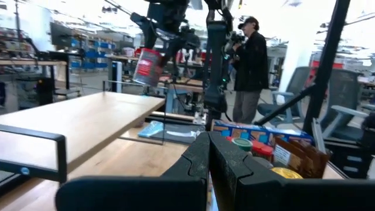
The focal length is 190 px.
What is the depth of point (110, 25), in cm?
424.6
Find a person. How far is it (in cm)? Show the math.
Location: (252, 59)
Endpoints: (236, 70), (268, 69)
Apparent size = √((268 − 236)² + (70 − 69)²) = 32 px
Physical size ≈ 32.9 cm
Depth = focal length × physical size ÷ apparent size = 190 × 32.9 ÷ 32 = 195.3 cm
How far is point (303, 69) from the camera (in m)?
2.211
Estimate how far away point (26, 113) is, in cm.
32.7
